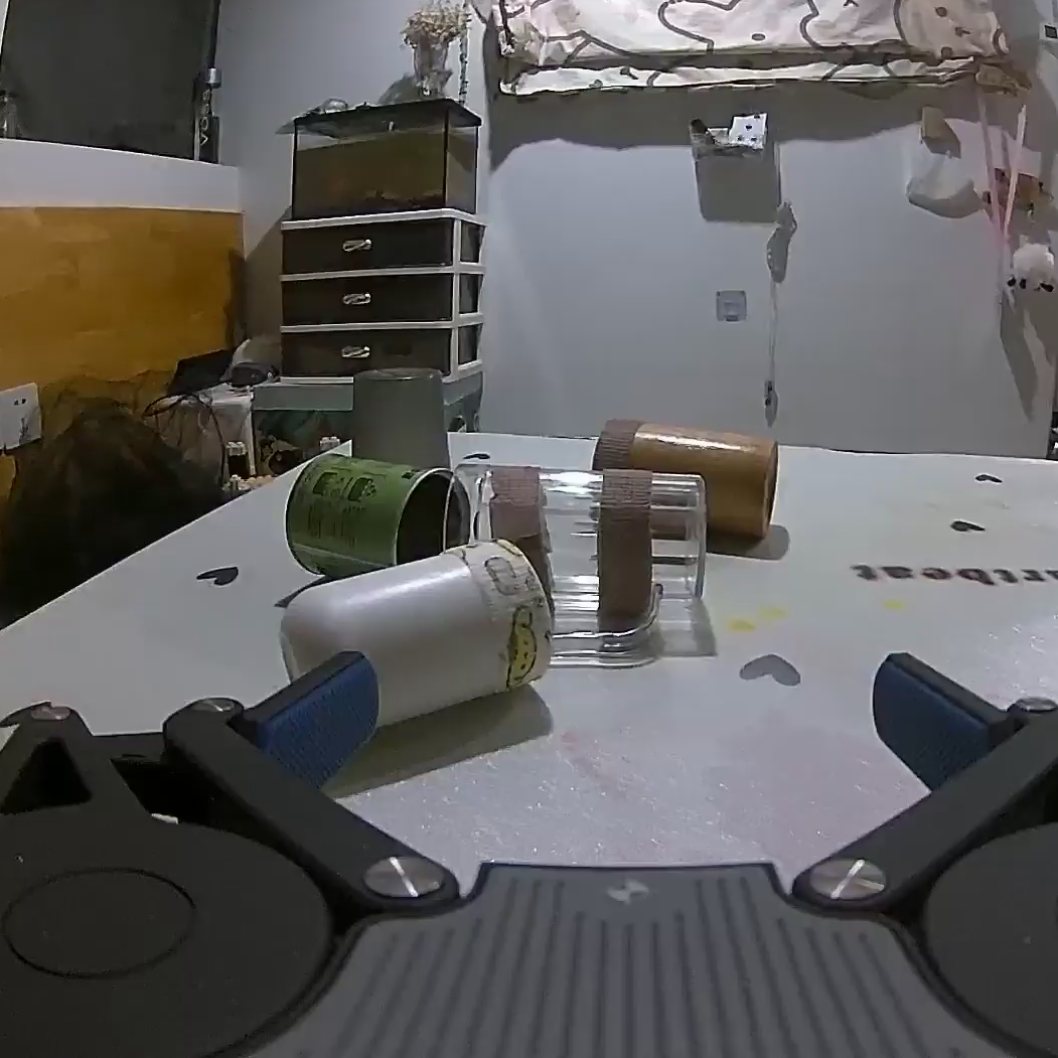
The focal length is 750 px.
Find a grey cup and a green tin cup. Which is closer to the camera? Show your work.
Grey cup: pixel (400, 407), depth ≈ 47.5 cm
Green tin cup: pixel (369, 515), depth ≈ 38.0 cm
Comparison: 38.0 < 47.5
Closer: green tin cup
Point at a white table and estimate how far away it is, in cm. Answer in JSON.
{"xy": [728, 746], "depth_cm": 28.6}
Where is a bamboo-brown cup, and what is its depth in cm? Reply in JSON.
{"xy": [737, 483], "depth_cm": 49.3}
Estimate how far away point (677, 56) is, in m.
1.19
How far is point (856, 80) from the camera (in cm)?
117.4
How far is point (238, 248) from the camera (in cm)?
140.1
